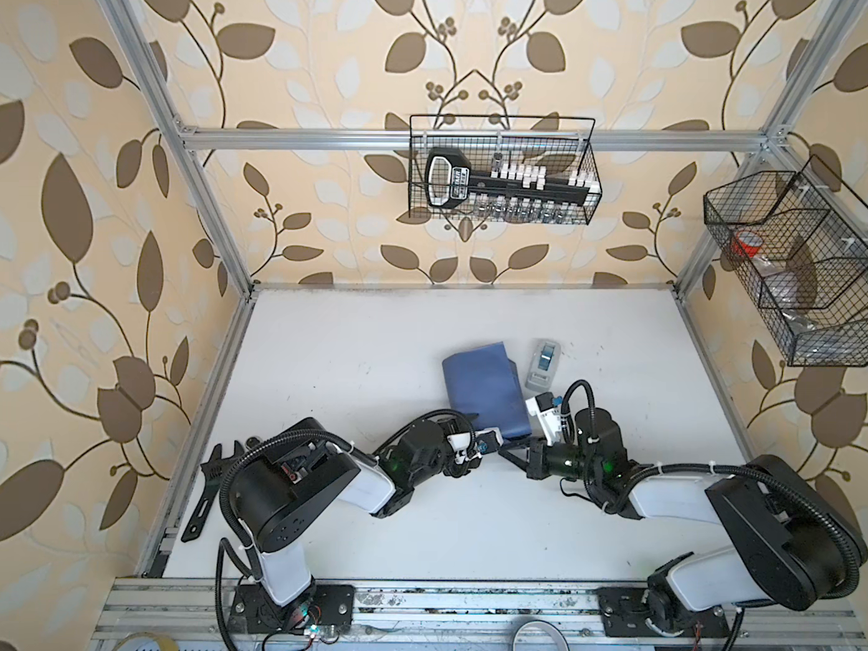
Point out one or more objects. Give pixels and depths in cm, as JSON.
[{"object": "blue wrapping paper sheet", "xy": [485, 383], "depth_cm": 95.3}, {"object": "grey tape dispenser", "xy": [545, 361], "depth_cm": 102.0}, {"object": "aluminium base rail", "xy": [131, 609], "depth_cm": 77.1}]
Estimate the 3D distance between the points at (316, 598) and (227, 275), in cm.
83.8
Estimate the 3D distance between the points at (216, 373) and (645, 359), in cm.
103.2
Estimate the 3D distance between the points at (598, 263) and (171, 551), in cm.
113.4
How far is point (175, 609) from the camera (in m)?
0.773
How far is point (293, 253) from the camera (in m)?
1.183
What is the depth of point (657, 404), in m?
1.001
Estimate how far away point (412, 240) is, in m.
1.141
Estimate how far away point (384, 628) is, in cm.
73.9
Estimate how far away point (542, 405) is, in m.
0.814
